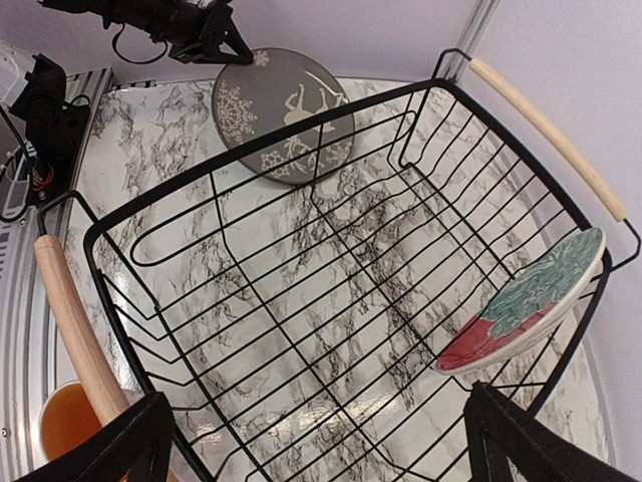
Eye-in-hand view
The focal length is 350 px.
Input: does the dish rack at column 291, row 313 fall within 50 cm of gripper tips
Output: yep
Input: What is the lateral distance, with direction, from the gripper tips to the plate at column 536, row 300, in cm? A rough figure will do.
Output: right 23 cm
Input: In the approach direction, what's the distance between the fingertips and the plate at column 536, row 300, in cm? A rough figure will do.
Output: 18 cm
